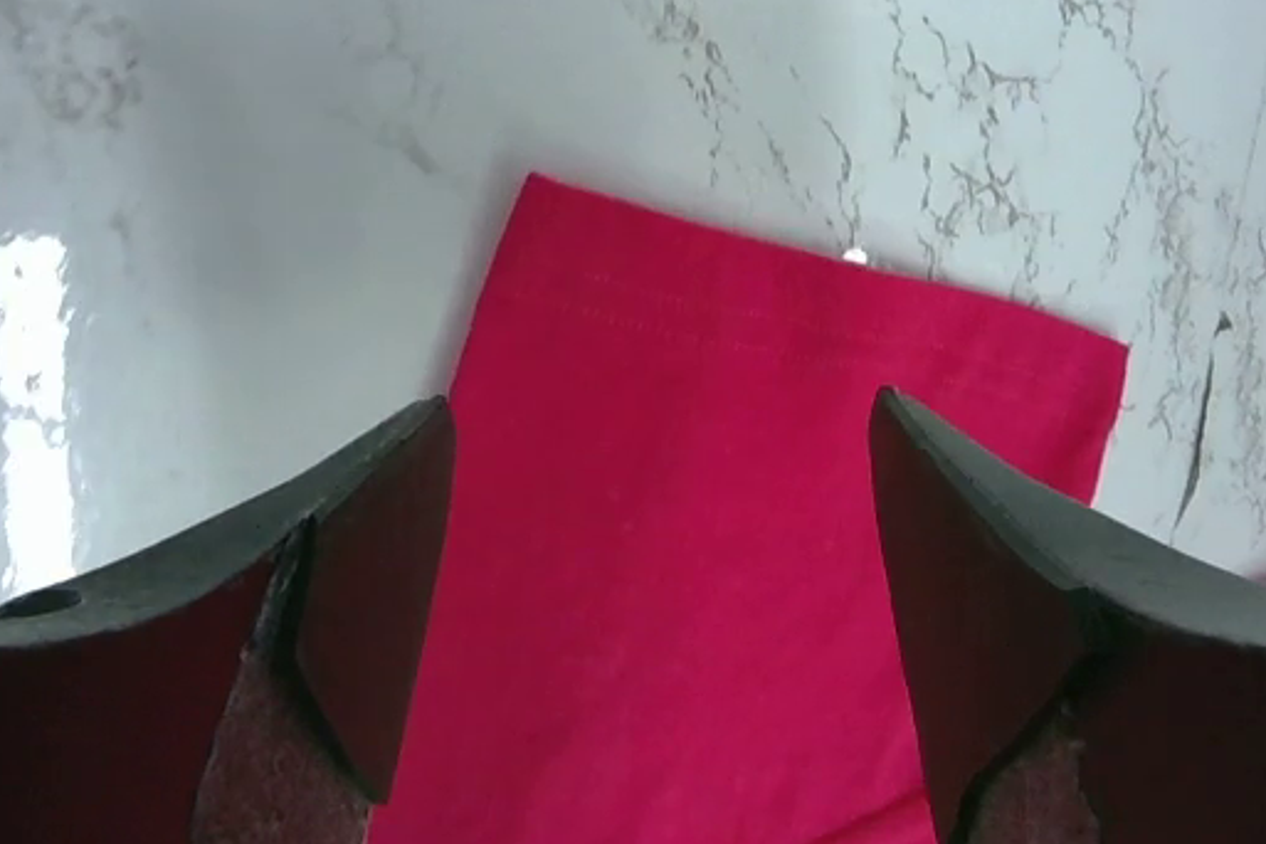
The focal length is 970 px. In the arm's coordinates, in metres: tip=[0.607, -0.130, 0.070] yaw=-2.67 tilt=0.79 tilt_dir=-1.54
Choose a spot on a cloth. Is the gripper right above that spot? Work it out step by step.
Cloth: at (662, 692)
Where the gripper would land: (566, 352)
Gap right in the image ~ 0.022 m
Gap up in the image ~ -0.083 m
Image right, in the arm's axes = (cos(yaw), sin(yaw)) = (cos(-2.67), sin(-2.67)) = (-0.891, -0.454)
Image up, in the arm's axes = (-sin(yaw), cos(yaw)) = (0.454, -0.891)
Move = gap right * image right + gap up * image up = 0.022 * (-0.891, -0.454) + (-0.083) * (0.454, -0.891) = (-0.057, 0.064) m
New position = tip + move = (0.607, -0.130) + (-0.057, 0.064) = (0.550, -0.066) m
Distance to move = sqrt((-0.057)**2 + 0.064**2) = 0.086 m
Lined up (within 0.02 m)? 0.086 >= 0.02, so no
